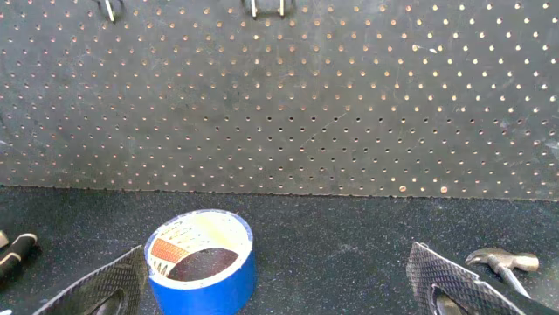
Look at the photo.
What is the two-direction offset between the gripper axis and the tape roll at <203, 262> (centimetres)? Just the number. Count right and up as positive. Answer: (-7.8, -15.3)
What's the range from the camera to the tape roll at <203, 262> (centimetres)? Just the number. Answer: 28.8
